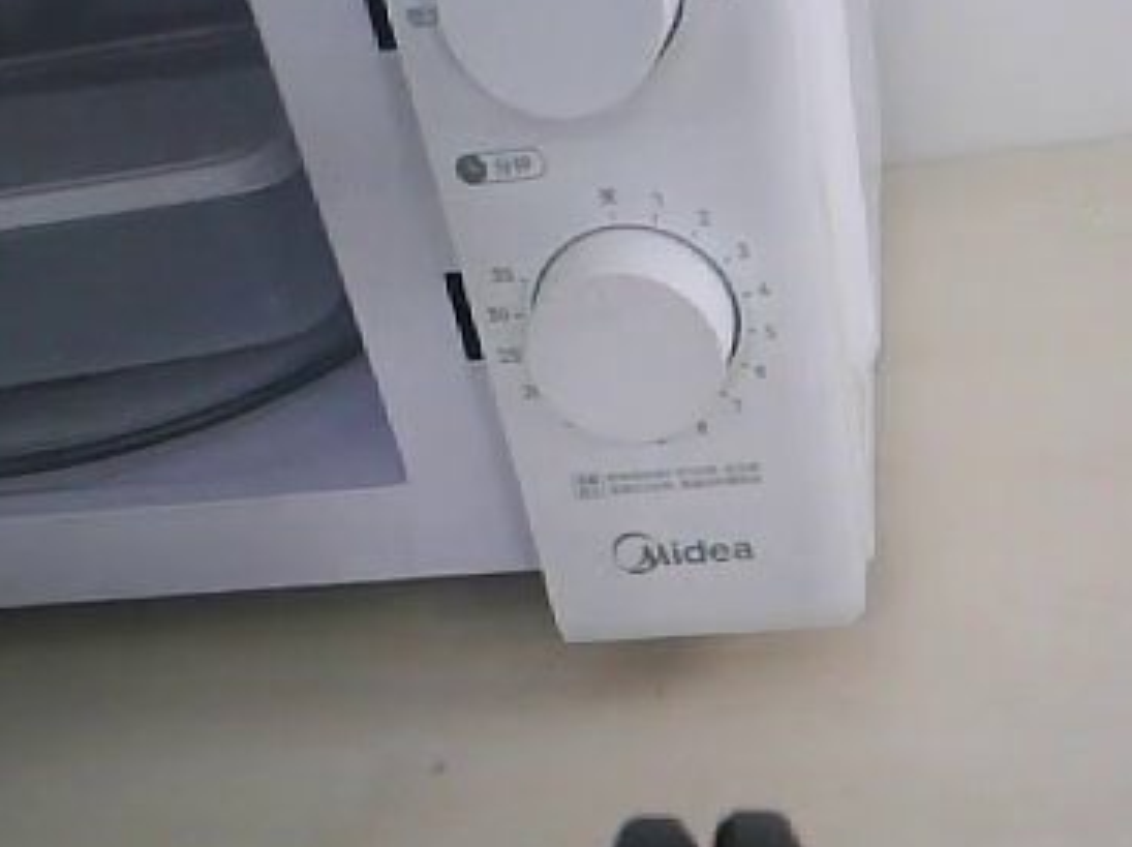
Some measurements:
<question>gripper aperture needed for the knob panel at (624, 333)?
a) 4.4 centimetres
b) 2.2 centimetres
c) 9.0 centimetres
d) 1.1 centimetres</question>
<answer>a</answer>
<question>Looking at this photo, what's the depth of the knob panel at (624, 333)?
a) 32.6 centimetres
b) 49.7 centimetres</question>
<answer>a</answer>
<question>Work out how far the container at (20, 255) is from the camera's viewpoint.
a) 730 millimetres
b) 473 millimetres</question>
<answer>b</answer>
